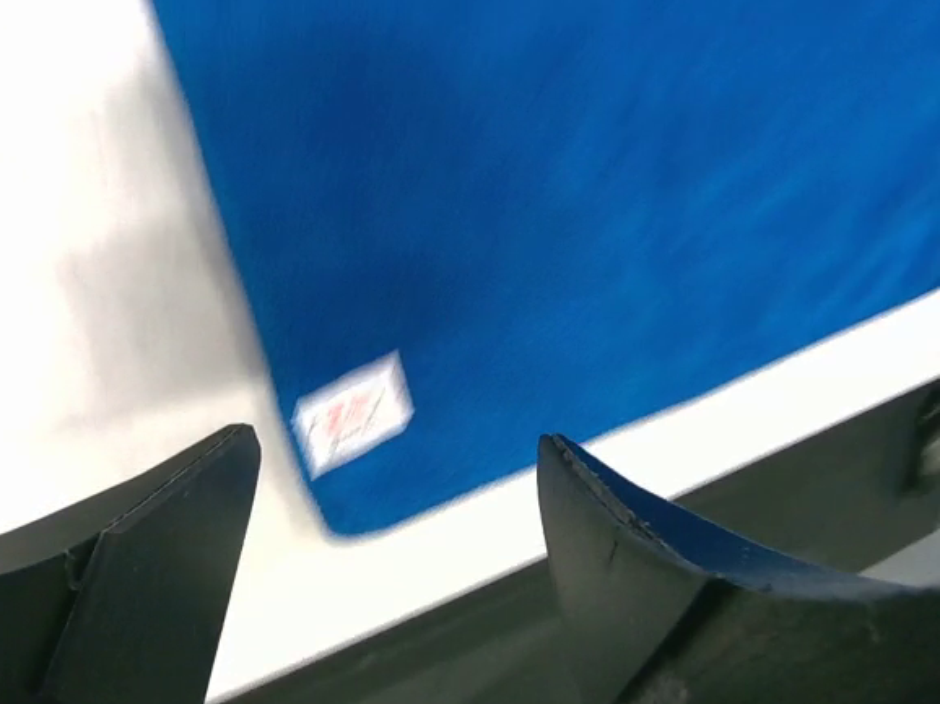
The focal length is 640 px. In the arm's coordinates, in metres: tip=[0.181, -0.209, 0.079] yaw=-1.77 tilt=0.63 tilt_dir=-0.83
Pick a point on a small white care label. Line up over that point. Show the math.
Small white care label: pixel (360, 412)
Going straight down, the gripper lands at: (327, 359)
Error right in the picture ≈ 0.011 m
Error up in the picture ≈ -0.022 m
Picture right, in the arm's axes = (cos(yaw), sin(yaw)) = (cos(-1.77), sin(-1.77)) = (-0.198, -0.980)
Picture up, in the arm's axes = (-sin(yaw), cos(yaw)) = (0.980, -0.198)
Move = error right * picture right + error up * picture up = 0.011 * (-0.198, -0.980) + (-0.022) * (0.980, -0.198) = (-0.024, -0.006) m
Target = tip + move = (0.181, -0.209) + (-0.024, -0.006) = (0.157, -0.215) m
Distance to move = sqrt((-0.024)^2 + (-0.006)^2) = 0.025 m
Lined up before moving (within 0.02 m)? 0.025 >= 0.02, so no
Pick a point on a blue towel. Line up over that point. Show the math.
Blue towel: pixel (594, 194)
Going straight down, the gripper lands at: (327, 359)
Error right in the picture ≈ 0.090 m
Error up in the picture ≈ 0.047 m
Picture right, in the arm's axes = (cos(yaw), sin(yaw)) = (cos(-1.77), sin(-1.77)) = (-0.198, -0.980)
Picture up, in the arm's axes = (-sin(yaw), cos(yaw)) = (0.980, -0.198)
Move = error right * picture right + error up * picture up = 0.090 * (-0.198, -0.980) + 0.047 * (0.980, -0.198) = (0.028, -0.098) m
Target = tip + move = (0.181, -0.209) + (0.028, -0.098) = (0.209, -0.307) m
Distance to move = sqrt(0.028^2 + (-0.098)^2) = 0.102 m
Lined up before moving (within 0.02 m)? 0.102 >= 0.02, so no
